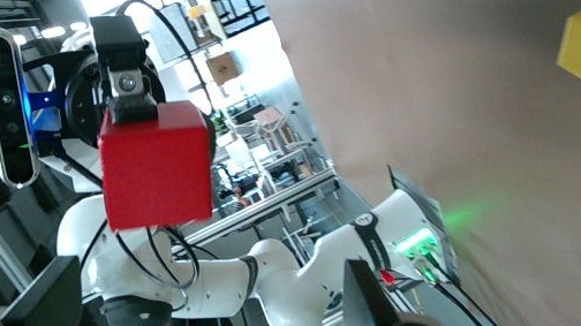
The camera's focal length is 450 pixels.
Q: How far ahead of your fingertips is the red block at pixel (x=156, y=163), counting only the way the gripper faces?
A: roughly 4.5 centimetres
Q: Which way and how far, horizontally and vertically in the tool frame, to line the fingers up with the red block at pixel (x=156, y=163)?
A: 3.0 centimetres to the left, then 2.9 centimetres up
